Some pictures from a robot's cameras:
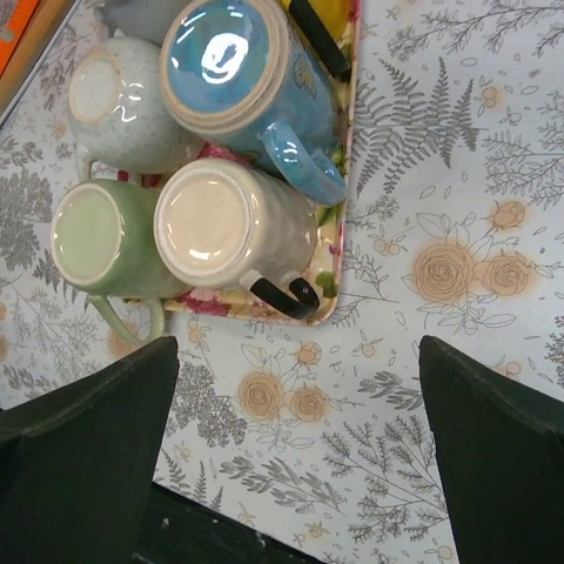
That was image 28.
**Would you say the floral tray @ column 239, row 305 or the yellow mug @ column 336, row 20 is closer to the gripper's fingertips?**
The floral tray

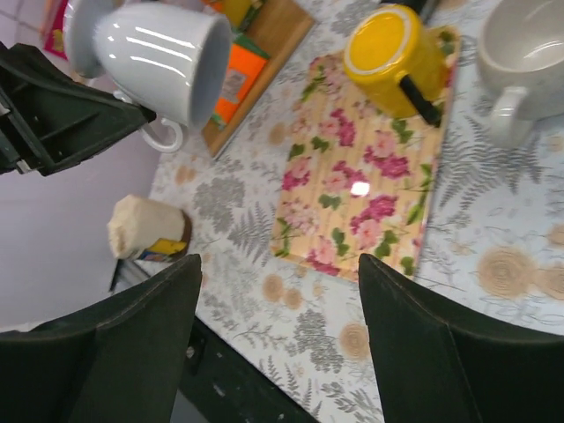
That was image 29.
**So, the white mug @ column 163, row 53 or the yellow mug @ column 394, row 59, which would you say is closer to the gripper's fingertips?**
The white mug

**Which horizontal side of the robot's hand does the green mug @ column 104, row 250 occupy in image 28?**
Left

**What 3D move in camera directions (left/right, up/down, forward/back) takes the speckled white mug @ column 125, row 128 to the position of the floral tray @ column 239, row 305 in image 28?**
Right: 7.3 centimetres, down: 12.5 centimetres, forward: 5.6 centimetres

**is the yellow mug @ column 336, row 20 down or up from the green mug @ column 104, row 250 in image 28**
Up

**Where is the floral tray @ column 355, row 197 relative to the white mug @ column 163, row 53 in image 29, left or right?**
Right

